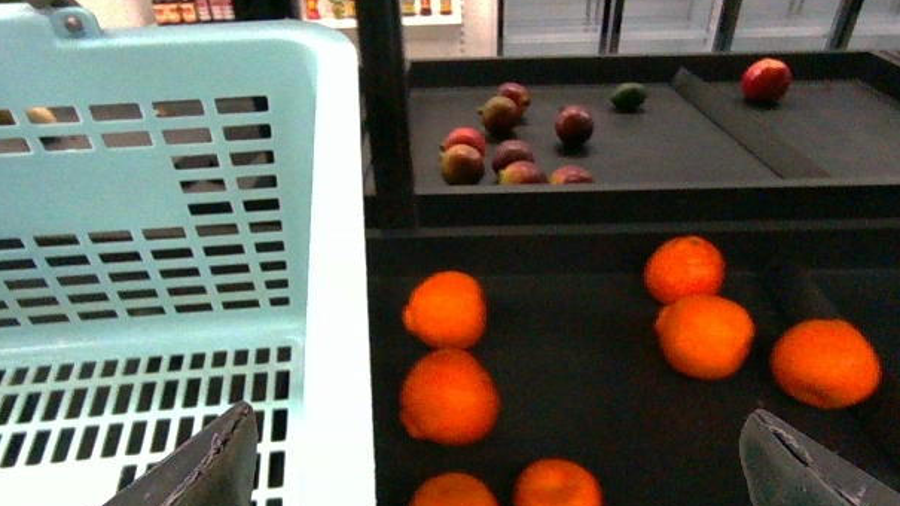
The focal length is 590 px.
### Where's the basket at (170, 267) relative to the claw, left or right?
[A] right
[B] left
B

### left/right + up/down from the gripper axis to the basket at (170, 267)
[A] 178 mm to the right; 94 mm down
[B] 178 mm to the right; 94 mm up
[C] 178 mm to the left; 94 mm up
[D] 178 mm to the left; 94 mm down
D

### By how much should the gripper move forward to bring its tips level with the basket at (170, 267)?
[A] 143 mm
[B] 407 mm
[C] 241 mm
C

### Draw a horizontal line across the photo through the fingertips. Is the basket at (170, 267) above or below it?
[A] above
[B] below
A

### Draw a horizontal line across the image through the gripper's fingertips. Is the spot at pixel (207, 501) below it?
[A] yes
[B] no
A

